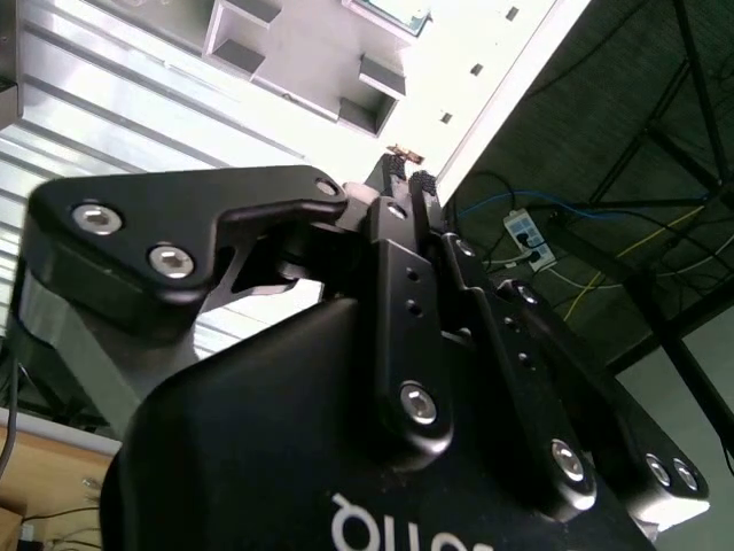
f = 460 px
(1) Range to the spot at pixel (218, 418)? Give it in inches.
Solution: 2.4
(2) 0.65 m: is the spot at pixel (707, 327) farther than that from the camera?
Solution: Yes.
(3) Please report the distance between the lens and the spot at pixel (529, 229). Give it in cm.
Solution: 134.0
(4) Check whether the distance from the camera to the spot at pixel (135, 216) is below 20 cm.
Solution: Yes.
